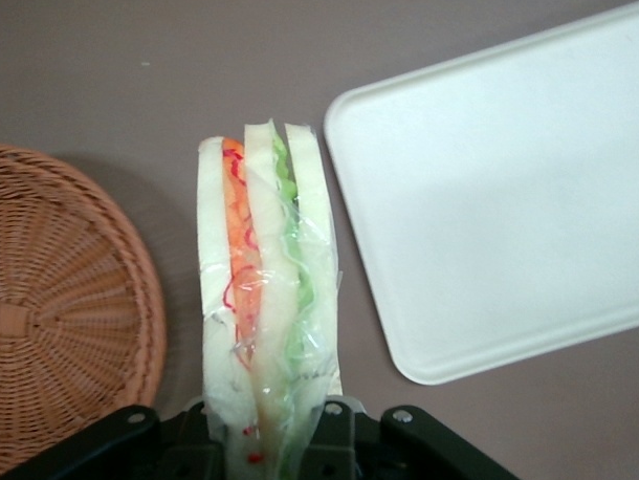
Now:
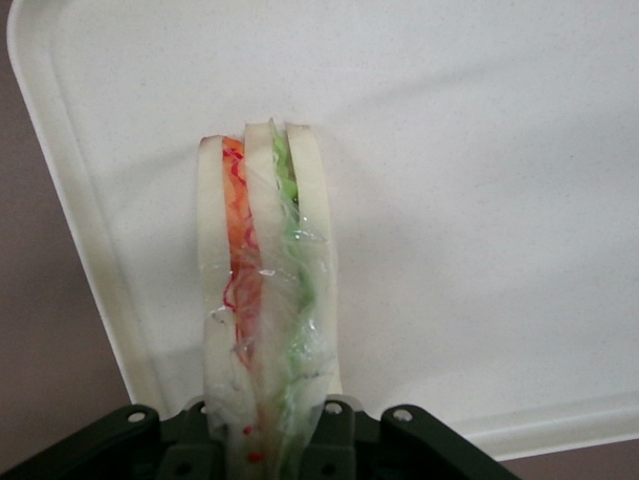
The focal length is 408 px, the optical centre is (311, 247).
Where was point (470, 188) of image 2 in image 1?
[554, 179]
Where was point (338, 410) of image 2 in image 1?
on the gripper
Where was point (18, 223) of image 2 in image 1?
hidden
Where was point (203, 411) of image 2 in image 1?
on the gripper
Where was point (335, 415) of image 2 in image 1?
on the gripper
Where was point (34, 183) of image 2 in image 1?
hidden
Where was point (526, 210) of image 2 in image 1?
[586, 188]
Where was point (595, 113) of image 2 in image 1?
[612, 137]
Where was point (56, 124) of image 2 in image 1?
[338, 162]
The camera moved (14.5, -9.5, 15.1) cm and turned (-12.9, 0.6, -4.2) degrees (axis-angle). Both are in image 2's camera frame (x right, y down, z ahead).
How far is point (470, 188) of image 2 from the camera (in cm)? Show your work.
Same point in image 1: (554, 179)
Lens distortion: small
Corrected for the turn = (554, 179) rotated by (12.9, -0.6, 4.2) degrees = (571, 100)
Parallax in x = 571 − 470 = 101 px
Pixels from centre = 571 − 311 = 260 px
Depth = (focal length × move right − pixels from centre × move ahead) / parallax = (408 × 14.5 − 260 × 15.1) / 101 = (5916 − 3926) / 101 = 1990 / 101 = 19.7 cm
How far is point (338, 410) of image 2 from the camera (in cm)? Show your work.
Same point in image 1: it moves with the camera, so can't triangulate
Depth ≈ 11.6 cm
